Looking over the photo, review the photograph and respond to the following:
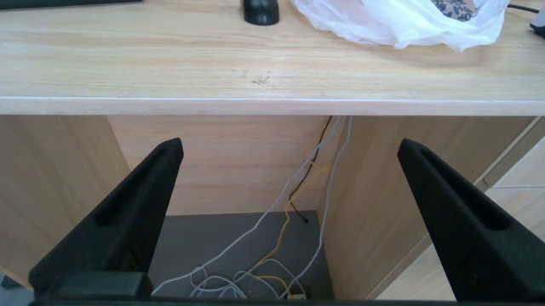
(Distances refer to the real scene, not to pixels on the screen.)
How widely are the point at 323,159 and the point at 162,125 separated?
1.822 ft

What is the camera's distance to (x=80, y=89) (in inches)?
10.00

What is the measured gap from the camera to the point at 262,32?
1.195 feet

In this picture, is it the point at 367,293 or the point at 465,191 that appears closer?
the point at 465,191

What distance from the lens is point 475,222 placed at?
8.4 cm

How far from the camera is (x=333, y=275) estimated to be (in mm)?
1054

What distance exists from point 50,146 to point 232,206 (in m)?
0.72

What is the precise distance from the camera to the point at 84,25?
0.35 m

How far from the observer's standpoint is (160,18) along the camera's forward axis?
38.1 cm

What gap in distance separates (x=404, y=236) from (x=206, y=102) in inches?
20.94

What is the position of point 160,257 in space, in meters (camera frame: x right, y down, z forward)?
(-0.423, 0.384, 1.088)

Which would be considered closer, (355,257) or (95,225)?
(95,225)

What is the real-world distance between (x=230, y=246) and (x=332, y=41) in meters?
0.96

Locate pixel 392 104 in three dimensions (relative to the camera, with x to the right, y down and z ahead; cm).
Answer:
(12.7, -5.7, 28.2)

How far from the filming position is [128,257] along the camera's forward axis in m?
0.08

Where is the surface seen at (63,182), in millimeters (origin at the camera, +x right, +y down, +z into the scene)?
(-471, 51, 638)

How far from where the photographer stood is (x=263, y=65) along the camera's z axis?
307 mm

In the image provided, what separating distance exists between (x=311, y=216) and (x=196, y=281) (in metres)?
0.54

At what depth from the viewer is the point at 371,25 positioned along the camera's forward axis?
33.9 cm

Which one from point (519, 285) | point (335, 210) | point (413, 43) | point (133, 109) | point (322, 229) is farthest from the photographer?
point (322, 229)

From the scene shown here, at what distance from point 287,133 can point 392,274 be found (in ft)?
1.64

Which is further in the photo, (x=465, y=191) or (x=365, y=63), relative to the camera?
(x=365, y=63)

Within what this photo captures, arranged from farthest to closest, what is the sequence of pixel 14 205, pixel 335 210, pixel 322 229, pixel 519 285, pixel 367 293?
pixel 322 229
pixel 335 210
pixel 367 293
pixel 14 205
pixel 519 285
